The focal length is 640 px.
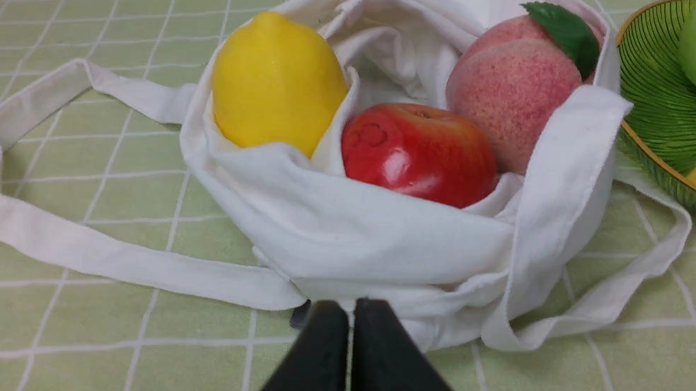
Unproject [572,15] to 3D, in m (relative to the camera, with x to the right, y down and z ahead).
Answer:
(0.101, -0.082, 0.291)

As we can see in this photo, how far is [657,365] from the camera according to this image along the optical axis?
0.260 meters

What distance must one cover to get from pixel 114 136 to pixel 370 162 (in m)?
0.196

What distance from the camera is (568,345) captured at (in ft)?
0.879

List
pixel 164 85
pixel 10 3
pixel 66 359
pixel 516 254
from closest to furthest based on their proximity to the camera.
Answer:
pixel 516 254
pixel 66 359
pixel 164 85
pixel 10 3

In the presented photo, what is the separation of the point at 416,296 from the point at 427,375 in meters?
0.148

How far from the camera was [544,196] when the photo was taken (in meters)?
0.224

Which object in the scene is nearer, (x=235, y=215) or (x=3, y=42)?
(x=235, y=215)

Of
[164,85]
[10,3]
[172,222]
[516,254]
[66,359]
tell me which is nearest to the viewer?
[516,254]

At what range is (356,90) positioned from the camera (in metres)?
0.282

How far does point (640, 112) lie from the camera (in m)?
0.374

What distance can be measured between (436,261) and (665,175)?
0.140m

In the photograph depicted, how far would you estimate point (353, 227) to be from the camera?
230 mm

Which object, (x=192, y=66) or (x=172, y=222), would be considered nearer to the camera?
(x=172, y=222)

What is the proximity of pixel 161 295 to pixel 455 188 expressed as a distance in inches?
5.70

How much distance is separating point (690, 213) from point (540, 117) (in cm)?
10.4

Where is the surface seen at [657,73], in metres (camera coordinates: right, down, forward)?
(0.187, -0.074, 0.391)

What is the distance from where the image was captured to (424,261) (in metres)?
0.228

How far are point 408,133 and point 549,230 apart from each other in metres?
0.065

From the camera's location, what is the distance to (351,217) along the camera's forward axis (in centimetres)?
22.8

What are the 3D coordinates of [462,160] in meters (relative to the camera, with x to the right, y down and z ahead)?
(0.046, -0.014, 0.256)

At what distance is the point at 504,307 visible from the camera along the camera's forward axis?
0.226m

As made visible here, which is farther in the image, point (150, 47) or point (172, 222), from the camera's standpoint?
point (150, 47)
